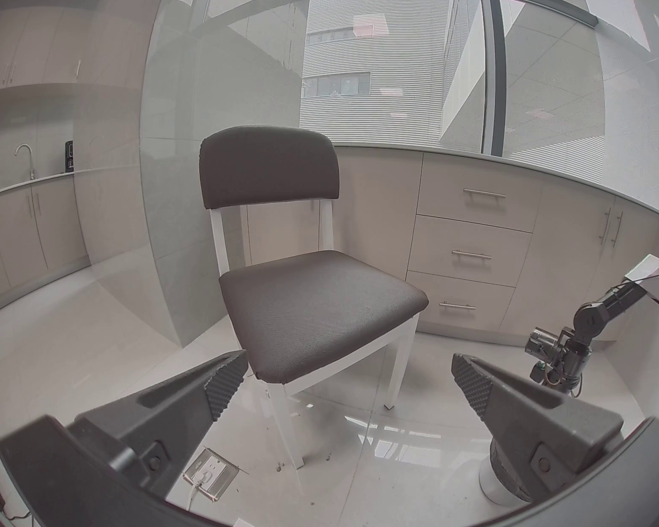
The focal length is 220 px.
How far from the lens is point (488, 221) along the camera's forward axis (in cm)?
65.2

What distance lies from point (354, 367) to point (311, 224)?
1.963 ft

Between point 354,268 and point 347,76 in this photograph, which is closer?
point 354,268

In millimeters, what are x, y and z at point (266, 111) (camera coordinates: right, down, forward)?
(-345, -791, 981)

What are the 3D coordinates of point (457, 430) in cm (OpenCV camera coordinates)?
(38.8, 53.4, 52.7)

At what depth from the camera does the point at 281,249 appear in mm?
1008

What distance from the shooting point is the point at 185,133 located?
2.087 feet

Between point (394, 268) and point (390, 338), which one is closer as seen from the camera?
point (390, 338)

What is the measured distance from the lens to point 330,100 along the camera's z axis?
1.176 meters

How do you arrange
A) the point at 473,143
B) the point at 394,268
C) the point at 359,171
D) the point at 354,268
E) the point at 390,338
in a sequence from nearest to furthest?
the point at 390,338
the point at 354,268
the point at 359,171
the point at 394,268
the point at 473,143

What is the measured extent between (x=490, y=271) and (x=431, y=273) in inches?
9.20

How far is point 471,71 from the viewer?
2.634 ft

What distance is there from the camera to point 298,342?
318 millimetres

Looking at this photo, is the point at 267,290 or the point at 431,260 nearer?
the point at 267,290

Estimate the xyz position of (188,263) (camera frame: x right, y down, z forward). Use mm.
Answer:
(-561, 5, 800)

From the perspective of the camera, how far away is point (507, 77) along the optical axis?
0.704 m

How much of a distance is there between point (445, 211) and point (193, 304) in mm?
1061

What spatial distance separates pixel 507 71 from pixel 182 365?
208.8cm

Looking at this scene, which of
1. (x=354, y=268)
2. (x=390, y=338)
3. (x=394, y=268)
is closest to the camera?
(x=390, y=338)

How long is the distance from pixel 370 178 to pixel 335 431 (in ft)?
2.777

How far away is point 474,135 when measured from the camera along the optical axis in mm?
942

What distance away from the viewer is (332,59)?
1.061 meters

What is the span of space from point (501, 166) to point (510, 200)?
4.87 inches
